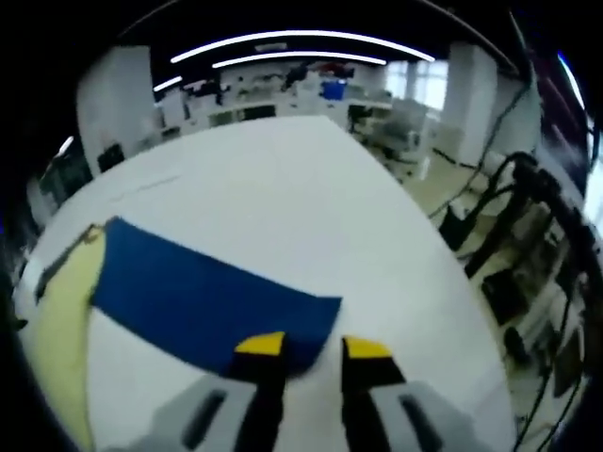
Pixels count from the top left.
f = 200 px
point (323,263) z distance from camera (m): 0.186
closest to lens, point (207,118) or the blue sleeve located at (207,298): blue sleeve located at (207,298)
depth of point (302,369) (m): 0.109
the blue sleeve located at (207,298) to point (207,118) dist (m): 2.452
